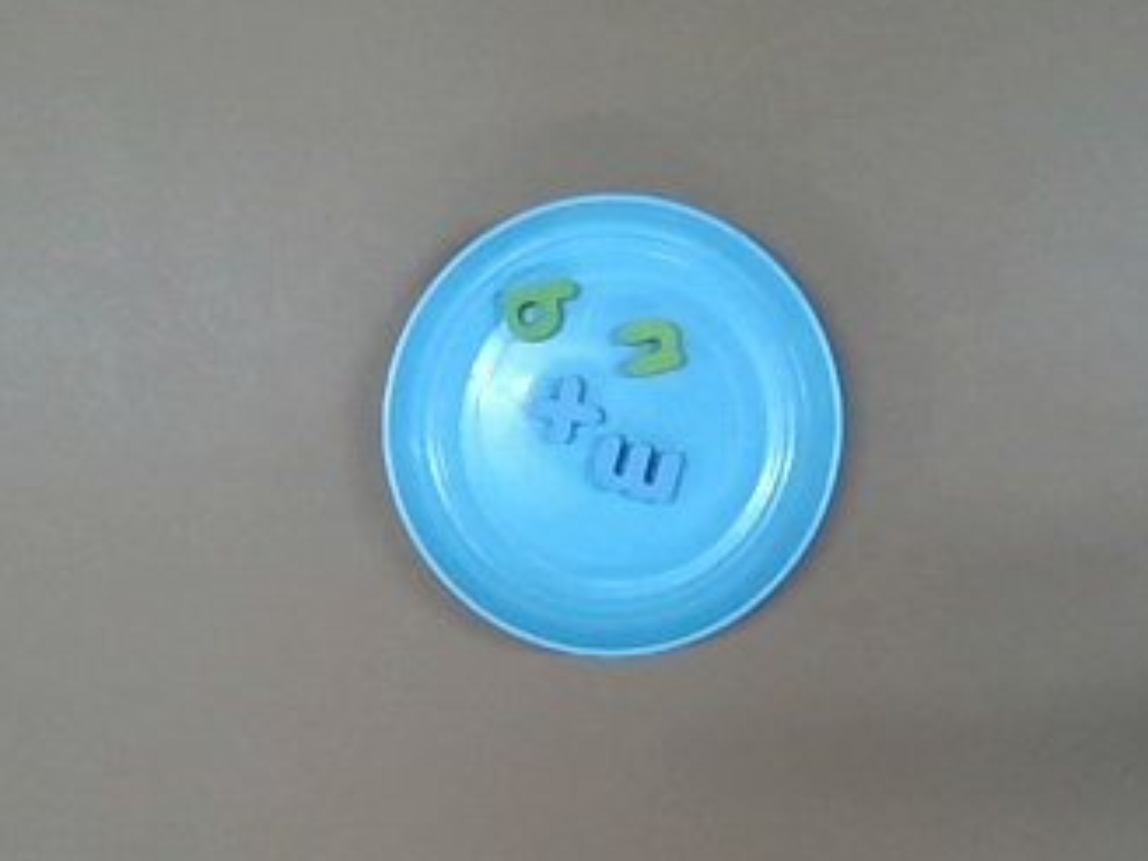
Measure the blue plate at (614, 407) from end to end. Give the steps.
Real span ≈ 19.7 cm
Endpoints: (614, 197), (614, 652)
Span in the image = 652 − 197 = 455 px
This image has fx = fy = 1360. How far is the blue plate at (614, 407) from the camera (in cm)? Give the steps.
Depth = focal length × real span ÷ span in the image = 1360 × 19.7 ÷ 455 = 58.9 cm
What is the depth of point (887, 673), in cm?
62.9
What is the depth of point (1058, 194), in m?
0.595
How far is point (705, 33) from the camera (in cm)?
58.7
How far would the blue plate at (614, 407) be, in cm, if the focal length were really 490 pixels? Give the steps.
Depth = focal length × real span ÷ span in the image = 490 × 19.7 ÷ 455 = 21.2 cm
